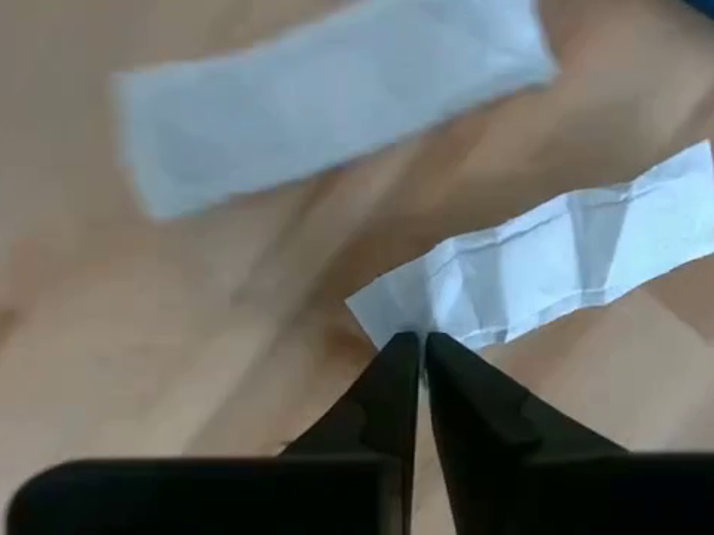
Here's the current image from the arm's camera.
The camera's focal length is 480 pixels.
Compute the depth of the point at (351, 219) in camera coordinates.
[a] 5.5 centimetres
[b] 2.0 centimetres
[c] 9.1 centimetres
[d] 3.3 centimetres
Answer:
[c] 9.1 centimetres
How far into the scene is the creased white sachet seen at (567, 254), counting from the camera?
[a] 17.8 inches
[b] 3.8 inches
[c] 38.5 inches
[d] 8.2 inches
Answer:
[b] 3.8 inches
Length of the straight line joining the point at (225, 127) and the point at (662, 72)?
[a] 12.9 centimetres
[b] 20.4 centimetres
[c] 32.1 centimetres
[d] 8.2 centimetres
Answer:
[d] 8.2 centimetres
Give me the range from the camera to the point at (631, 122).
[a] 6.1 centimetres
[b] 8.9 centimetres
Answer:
[b] 8.9 centimetres
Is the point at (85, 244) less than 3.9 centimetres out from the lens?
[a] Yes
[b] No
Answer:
[b] No
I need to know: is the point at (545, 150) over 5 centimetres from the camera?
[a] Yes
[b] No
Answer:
[a] Yes
